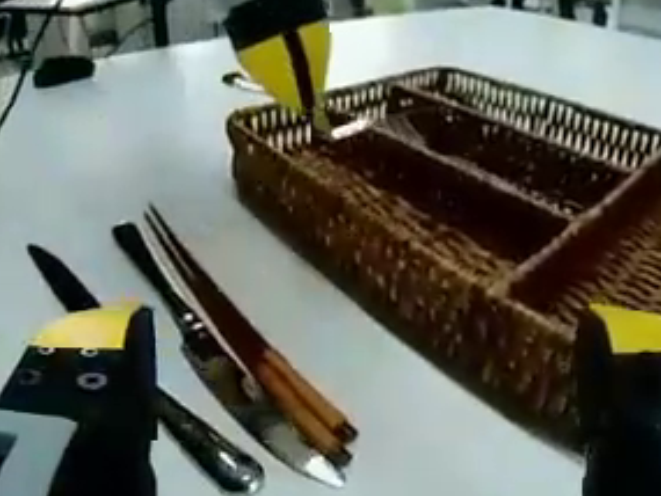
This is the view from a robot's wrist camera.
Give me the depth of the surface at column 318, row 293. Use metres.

0.272m.

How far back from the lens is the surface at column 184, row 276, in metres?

0.282m.

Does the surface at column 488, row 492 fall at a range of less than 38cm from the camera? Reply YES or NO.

YES.

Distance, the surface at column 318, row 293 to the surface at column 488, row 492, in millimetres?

142mm.

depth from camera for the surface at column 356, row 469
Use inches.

7.2in.

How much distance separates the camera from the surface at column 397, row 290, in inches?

9.5in.

